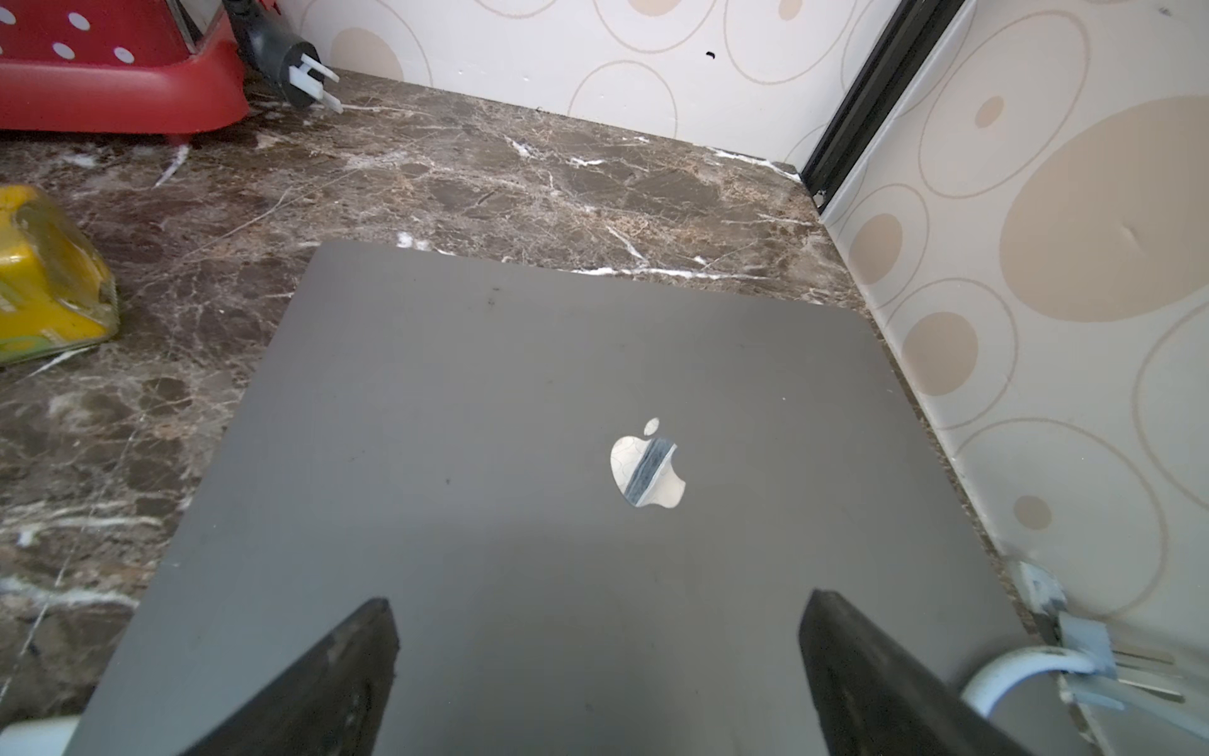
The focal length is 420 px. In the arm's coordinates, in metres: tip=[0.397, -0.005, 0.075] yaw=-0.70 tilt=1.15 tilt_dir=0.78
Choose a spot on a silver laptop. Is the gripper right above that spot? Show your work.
Silver laptop: pixel (472, 405)
Going straight down, the gripper lands at: (569, 652)
Error right in the image ≈ -0.046 m
Error up in the image ≈ 0.081 m
Image right, in the arm's axes = (cos(yaw), sin(yaw)) = (cos(-0.70), sin(-0.70)) = (0.765, -0.644)
Image up, in the arm's axes = (-sin(yaw), cos(yaw)) = (0.644, 0.765)
Move = error right · image right + error up · image up = -0.046 · (0.765, -0.644) + 0.081 · (0.644, 0.765) = (0.017, 0.092) m
Target = tip + move = (0.397, -0.005) + (0.017, 0.092) = (0.414, 0.087) m
Distance to move = √(0.017² + 0.092²) = 0.094 m
Lined up (within 0.02 m)? 0.094 ≥ 0.02, so no
